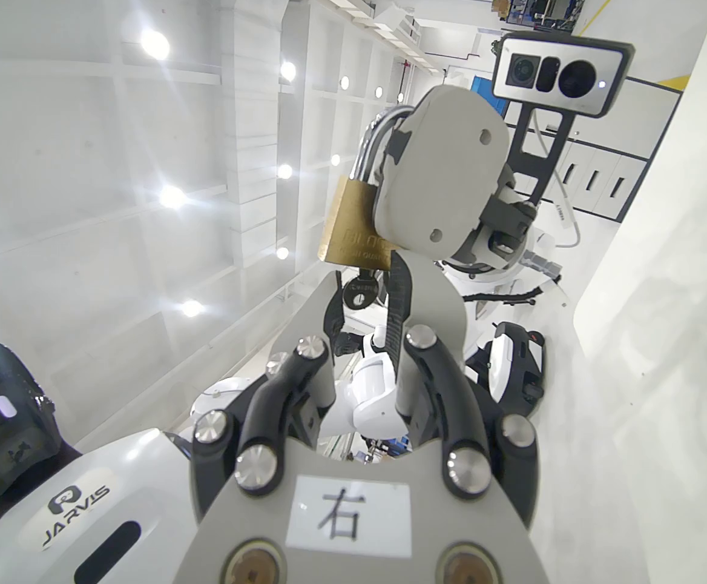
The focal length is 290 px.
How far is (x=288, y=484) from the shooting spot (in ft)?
0.214

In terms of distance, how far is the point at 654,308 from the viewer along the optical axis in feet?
0.933

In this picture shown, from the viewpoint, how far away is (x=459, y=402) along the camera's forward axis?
76mm

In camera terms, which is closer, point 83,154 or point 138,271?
point 83,154

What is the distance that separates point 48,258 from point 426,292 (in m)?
3.402

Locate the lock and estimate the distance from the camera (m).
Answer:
(354, 226), 0.141 m

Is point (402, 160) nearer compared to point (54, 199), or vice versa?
point (402, 160)

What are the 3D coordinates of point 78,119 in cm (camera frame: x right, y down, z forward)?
(-228.6, -141.3, 208.6)

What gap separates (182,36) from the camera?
8.030ft

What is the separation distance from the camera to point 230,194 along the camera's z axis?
363.9cm

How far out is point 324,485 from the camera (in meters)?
0.065

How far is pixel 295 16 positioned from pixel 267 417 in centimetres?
518.3

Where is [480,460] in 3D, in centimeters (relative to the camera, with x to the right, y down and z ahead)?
(2.8, 3.7, 6.4)

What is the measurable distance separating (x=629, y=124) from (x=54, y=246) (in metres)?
4.160

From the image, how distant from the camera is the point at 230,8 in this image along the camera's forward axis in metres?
2.535

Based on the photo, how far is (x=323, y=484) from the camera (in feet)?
0.212

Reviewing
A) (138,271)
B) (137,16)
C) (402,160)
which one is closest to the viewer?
(402,160)

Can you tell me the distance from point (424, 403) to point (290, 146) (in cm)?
481.6

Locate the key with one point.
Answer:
(360, 293)
